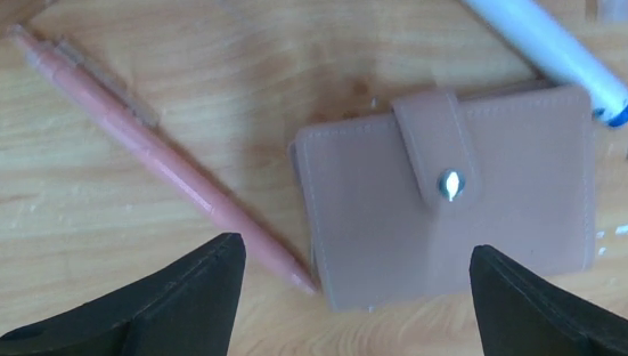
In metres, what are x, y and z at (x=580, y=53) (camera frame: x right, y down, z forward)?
(0.093, -0.044, 0.164)

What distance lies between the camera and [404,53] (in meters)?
0.181

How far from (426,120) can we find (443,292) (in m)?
0.068

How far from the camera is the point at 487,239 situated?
7.01 inches

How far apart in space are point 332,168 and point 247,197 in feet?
0.139

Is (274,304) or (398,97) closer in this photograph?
(398,97)

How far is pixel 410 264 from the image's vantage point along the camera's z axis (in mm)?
184

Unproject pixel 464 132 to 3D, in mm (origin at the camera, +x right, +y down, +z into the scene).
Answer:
(52, -15, 166)

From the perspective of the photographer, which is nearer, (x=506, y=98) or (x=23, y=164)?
(x=506, y=98)

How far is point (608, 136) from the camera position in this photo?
0.184 meters

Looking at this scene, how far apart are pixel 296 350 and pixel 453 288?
3.08 inches

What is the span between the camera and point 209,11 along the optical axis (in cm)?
18.2

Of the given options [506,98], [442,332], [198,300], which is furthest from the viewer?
[442,332]

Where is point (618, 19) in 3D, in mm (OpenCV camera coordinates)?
(107, -56, 165)

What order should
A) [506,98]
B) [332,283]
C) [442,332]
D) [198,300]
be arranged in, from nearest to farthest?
[198,300] < [506,98] < [332,283] < [442,332]

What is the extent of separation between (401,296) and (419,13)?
0.106 m

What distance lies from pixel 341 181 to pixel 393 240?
0.030m

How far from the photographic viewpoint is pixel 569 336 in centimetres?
7.6

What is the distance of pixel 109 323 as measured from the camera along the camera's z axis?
0.083 meters

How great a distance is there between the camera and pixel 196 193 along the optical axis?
0.637 ft

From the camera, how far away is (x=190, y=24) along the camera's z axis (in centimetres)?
18.4

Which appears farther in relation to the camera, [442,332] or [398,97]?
[442,332]

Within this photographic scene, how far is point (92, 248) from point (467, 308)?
0.161m
